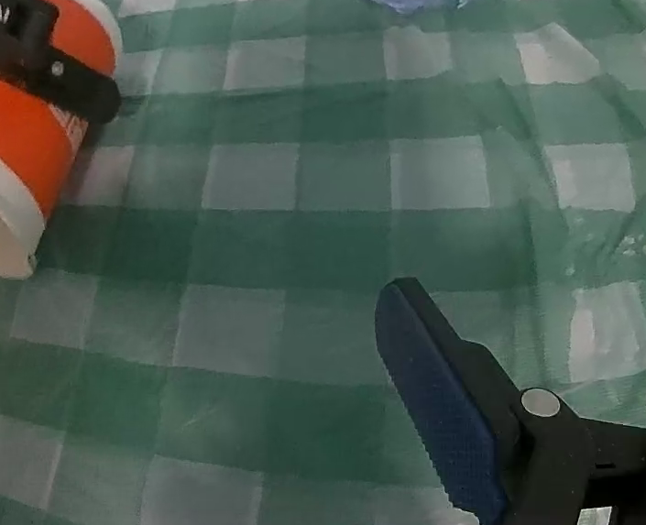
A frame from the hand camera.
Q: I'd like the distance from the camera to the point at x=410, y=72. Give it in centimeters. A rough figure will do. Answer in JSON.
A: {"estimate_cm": 23}
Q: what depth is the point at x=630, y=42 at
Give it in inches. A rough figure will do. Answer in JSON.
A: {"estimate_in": 8}
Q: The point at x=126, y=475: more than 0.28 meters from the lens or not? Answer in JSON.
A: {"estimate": false}
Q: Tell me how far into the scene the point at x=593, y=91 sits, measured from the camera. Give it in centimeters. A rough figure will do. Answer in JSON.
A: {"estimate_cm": 21}
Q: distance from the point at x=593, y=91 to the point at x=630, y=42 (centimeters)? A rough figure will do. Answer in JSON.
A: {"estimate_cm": 4}
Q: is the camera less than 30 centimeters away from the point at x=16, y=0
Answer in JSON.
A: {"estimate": true}
